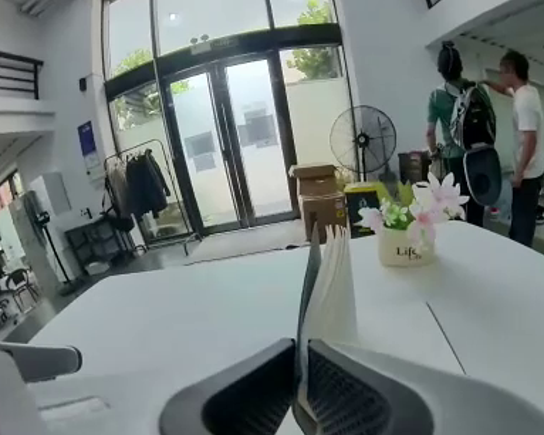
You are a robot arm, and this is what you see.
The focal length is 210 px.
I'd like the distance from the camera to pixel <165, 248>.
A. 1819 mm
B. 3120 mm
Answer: B.
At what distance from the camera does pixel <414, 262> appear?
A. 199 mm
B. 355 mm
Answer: B.
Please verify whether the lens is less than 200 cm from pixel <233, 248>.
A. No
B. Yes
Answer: A.
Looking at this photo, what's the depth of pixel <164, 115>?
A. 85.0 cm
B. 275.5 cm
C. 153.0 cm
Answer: B.
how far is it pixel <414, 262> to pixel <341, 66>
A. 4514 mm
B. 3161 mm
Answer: B.
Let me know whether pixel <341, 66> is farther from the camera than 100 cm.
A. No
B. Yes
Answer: B.
